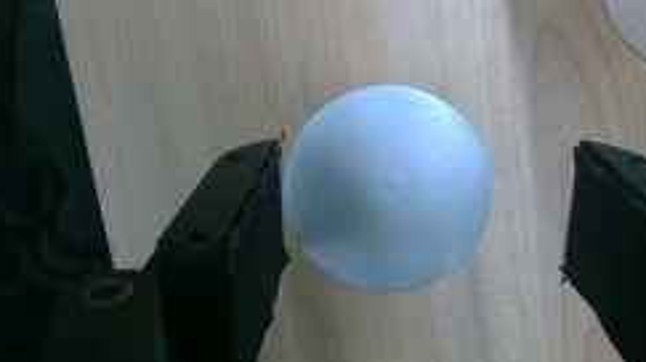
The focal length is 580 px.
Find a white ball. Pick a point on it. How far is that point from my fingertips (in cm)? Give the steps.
Where the fingertips would meet: pixel (422, 179), depth ~ 11.2 cm
White ball: pixel (386, 177), depth ~ 10.9 cm
Forward = object depth - fingertip depth = 10.9 - 11.2 = -0.3 cm
Right of the fingertips ~ -0.7 cm
Down from the fingertips ~ -0.1 cm
Straight-line distance = sqrt(forward**2 + right**2 + down**2) = sqrt((-0.3)**2 + (-0.7)**2 + (-0.1)**2) = 0.8 cm
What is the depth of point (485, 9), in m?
0.163
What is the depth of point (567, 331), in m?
0.169
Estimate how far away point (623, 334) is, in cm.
8.4
